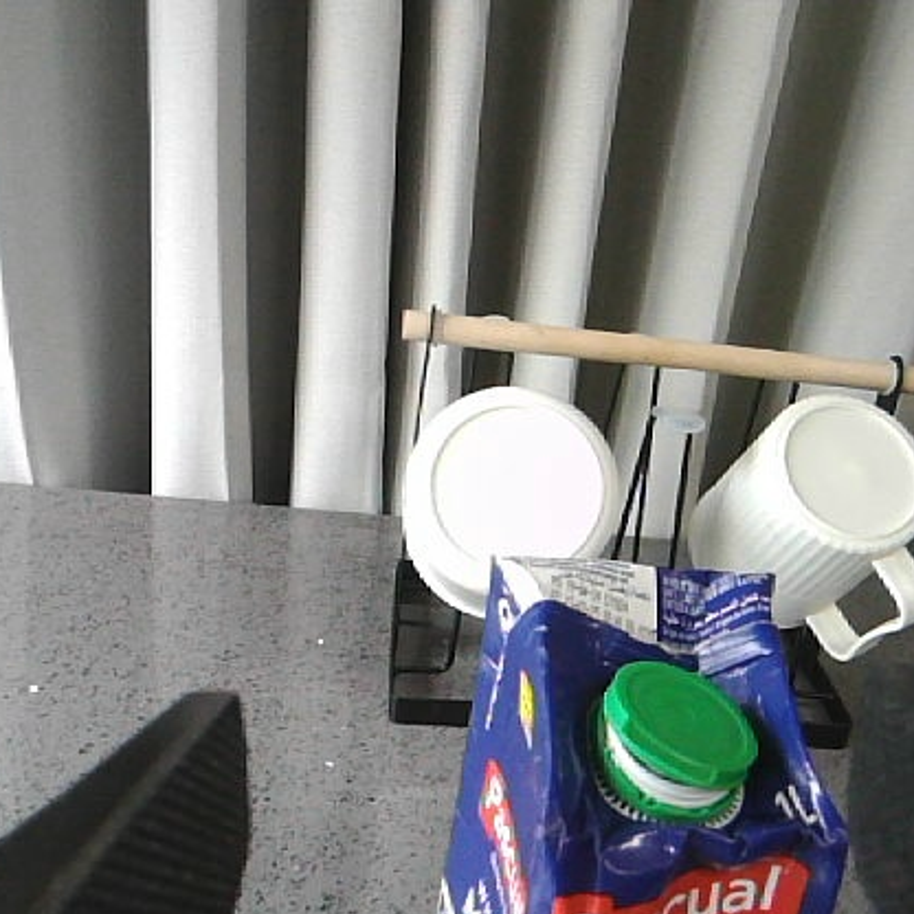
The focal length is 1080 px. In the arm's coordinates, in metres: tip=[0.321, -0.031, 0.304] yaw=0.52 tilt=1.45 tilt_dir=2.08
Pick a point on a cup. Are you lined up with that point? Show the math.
Cup: pixel (820, 506)
Where the gripper would land if lowered vertically: below the image
Offset right in the image ~ 0.127 m
Offset up in the image ~ 0.306 m
Image right, in the arm's axes = (cos(yaw), sin(yaw)) = (cos(0.52), sin(0.52)) = (0.868, 0.497)
Image up, in the arm's axes = (-sin(yaw), cos(yaw)) = (-0.497, 0.868)
Move = offset right * image right + offset up * image up = 0.127 * (0.868, 0.497) + 0.306 * (-0.497, 0.868) = (-0.042, 0.329) m
Goal = tip + move = (0.321, -0.031) + (-0.042, 0.329) = (0.279, 0.298) m
Length of the move = sqrt((-0.042)**2 + 0.329**2) = 0.332 m
Lined up (within 0.02 m)? 0.332 >= 0.02, so no
